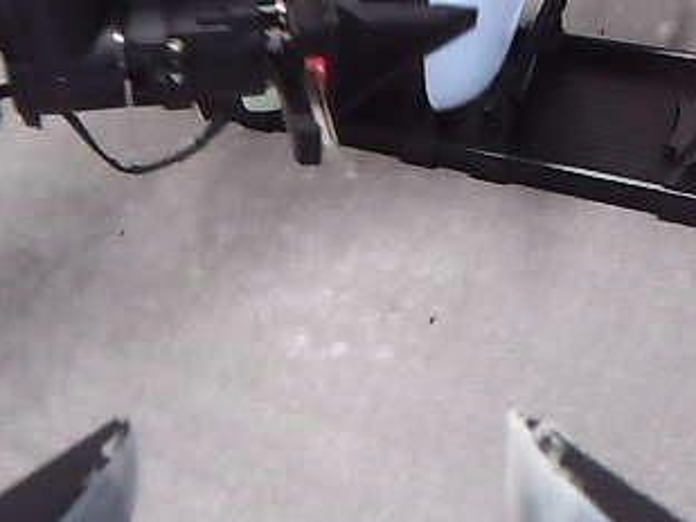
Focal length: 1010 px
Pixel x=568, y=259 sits 57.5 cm from the camera.
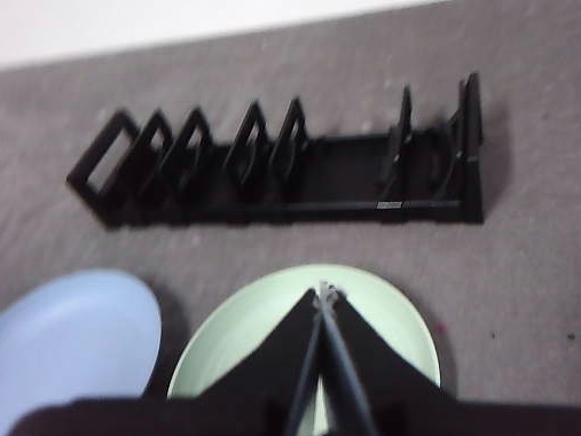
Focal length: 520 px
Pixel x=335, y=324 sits 10.8 cm from the camera.
